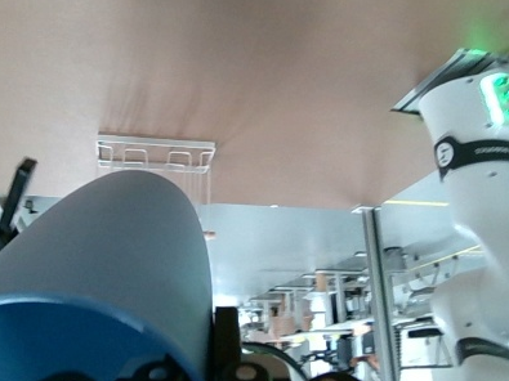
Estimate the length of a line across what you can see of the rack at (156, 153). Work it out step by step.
Real size ≈ 24.4 cm
Edge pixels: (98, 164), (212, 173)
Size in the image = √((212 - 98)² + (173 - 164)²) = 114 px
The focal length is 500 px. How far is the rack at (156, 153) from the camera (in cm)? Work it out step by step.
Distance from the camera = focal length × real size / size in the image = 500 × 24.4 / 114 = 107.0 cm
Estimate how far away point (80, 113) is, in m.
0.885
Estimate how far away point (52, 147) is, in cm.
101.2
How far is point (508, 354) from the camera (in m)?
0.693
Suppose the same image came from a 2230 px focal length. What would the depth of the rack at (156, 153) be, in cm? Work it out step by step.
Distance from the camera = focal length × real size / size in the image = 2230 × 24.4 / 114 = 477.3 cm
